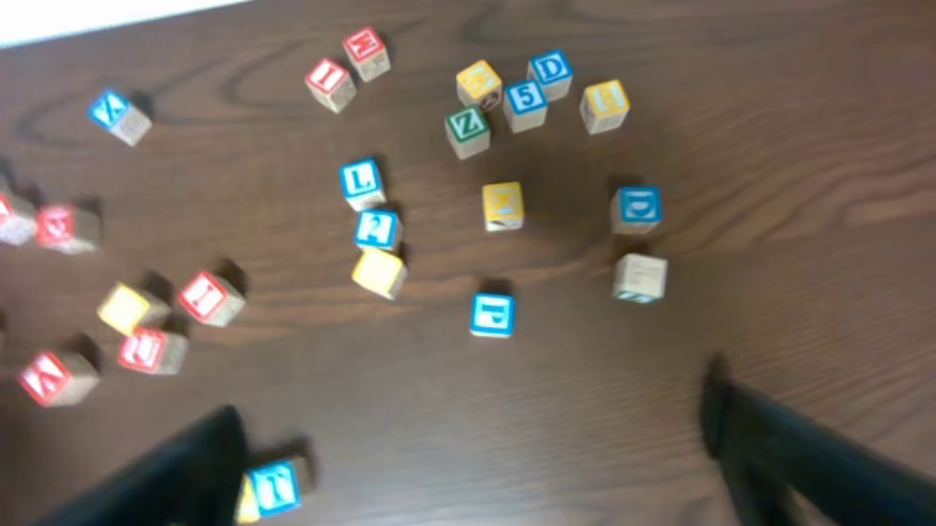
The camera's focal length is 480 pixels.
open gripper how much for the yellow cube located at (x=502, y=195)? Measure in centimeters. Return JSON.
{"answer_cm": 3.1}
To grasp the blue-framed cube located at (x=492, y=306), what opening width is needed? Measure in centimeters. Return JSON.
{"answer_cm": 3.2}
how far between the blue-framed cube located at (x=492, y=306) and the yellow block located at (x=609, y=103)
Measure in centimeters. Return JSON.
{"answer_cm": 20.2}
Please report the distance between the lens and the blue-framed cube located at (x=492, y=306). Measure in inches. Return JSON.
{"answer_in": 14.3}
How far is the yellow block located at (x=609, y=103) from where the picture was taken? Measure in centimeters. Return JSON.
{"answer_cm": 40.4}
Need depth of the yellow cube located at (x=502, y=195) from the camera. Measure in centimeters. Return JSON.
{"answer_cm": 38.6}
